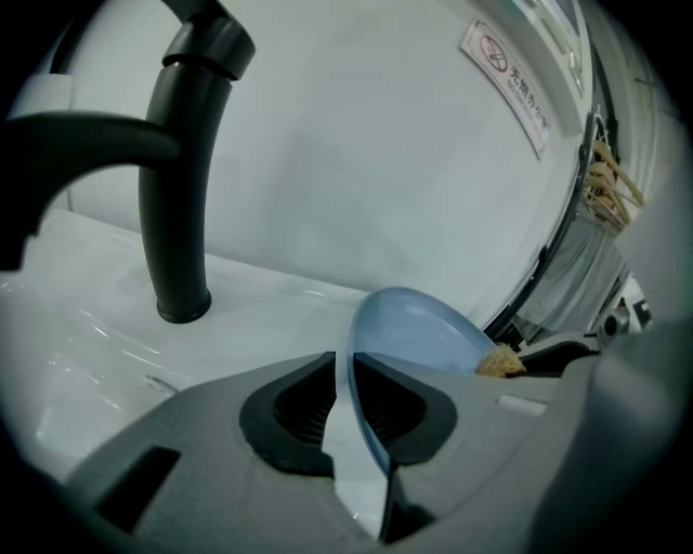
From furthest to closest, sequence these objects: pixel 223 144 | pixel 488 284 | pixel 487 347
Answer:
pixel 488 284 → pixel 487 347 → pixel 223 144

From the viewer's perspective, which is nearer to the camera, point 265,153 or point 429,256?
point 265,153

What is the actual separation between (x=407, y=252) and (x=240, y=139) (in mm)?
243

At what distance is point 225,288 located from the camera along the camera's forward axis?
0.430ft

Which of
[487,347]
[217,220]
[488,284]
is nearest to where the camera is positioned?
[217,220]

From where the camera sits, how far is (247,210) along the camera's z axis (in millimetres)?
156

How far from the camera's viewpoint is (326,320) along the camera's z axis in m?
0.17

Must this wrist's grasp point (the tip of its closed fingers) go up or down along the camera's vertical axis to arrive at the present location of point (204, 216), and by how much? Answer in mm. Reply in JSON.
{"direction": "up", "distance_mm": 91}

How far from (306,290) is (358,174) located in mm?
140

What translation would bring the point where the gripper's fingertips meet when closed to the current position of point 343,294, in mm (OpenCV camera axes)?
(-12, -28, 92)

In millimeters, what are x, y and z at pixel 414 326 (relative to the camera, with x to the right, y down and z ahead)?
(81, 63, 185)

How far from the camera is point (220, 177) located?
13.0cm

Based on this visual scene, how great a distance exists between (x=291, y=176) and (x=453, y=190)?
204 millimetres

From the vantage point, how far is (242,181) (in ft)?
0.46

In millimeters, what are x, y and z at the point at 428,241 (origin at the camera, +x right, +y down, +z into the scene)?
(118, -48, 222)

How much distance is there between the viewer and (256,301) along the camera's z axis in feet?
0.46

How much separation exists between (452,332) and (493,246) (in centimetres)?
19.2

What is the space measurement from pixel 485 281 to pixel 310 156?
0.40m

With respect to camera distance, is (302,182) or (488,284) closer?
(302,182)

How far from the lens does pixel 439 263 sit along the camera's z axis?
247mm

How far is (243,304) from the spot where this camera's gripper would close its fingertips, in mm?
107

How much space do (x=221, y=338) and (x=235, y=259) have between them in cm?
11.3

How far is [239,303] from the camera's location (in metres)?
0.13

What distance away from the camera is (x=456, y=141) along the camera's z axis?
0.15 m

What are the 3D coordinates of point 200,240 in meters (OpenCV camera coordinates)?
(-0.097, -0.022, 0.086)

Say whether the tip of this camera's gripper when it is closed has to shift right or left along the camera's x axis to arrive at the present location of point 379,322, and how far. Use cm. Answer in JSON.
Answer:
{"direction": "right", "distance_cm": 2.4}

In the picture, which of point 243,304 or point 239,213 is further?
point 239,213
